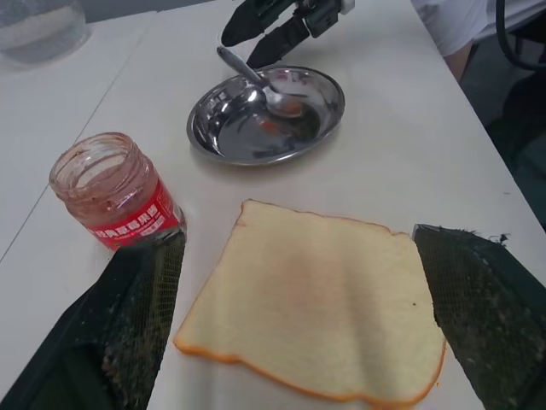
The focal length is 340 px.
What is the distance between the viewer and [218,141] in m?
0.303

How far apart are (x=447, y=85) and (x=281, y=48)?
158 mm

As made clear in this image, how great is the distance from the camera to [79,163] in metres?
0.194

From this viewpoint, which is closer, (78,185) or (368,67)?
(78,185)

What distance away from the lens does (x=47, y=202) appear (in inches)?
11.85

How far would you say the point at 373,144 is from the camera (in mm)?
267

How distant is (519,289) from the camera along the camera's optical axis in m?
0.062

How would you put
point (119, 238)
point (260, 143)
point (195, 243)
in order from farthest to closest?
point (260, 143) → point (195, 243) → point (119, 238)

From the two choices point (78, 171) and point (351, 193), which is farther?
point (351, 193)

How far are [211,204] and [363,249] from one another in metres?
0.120

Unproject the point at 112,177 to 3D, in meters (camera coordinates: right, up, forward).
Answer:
(-0.088, 0.016, 0.184)

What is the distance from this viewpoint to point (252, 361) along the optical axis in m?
0.175

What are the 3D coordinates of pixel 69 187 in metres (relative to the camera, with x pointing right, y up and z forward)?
(-0.113, 0.011, 0.186)

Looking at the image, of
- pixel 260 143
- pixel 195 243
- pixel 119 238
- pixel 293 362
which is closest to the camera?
pixel 293 362

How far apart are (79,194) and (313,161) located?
16.5 cm

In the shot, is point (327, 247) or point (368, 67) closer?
point (327, 247)

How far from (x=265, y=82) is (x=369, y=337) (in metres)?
0.248

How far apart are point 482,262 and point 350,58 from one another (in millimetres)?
327

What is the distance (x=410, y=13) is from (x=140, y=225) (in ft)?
1.420

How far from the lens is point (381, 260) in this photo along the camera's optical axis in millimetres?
197

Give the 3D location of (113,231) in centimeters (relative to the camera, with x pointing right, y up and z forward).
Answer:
(-9.4, -1.4, 19.9)

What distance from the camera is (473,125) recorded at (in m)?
0.262

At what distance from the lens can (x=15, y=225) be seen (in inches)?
11.42
